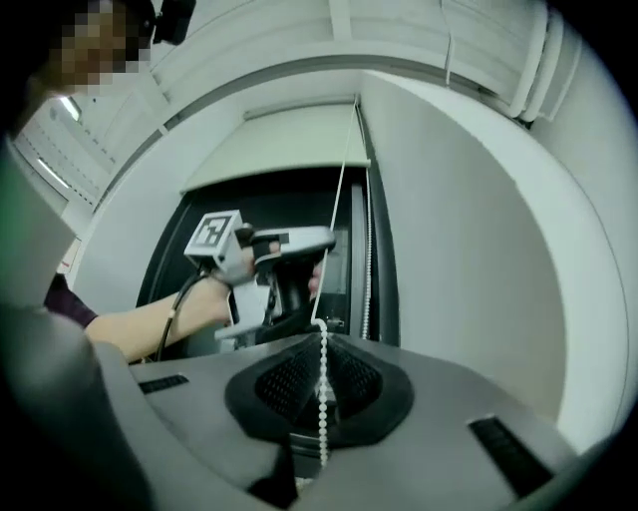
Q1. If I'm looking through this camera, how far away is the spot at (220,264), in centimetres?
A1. Close to 14.8 centimetres.

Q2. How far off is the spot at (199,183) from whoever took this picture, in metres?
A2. Approximately 0.447 metres.

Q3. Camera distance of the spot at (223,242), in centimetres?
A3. It's roughly 15.1 centimetres from the lens.

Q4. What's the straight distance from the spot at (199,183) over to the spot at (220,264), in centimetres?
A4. Looks like 53.7 centimetres.

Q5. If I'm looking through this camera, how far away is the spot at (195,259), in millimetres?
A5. I'd estimate 160 millimetres.

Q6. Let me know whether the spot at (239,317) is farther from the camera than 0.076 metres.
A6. Yes

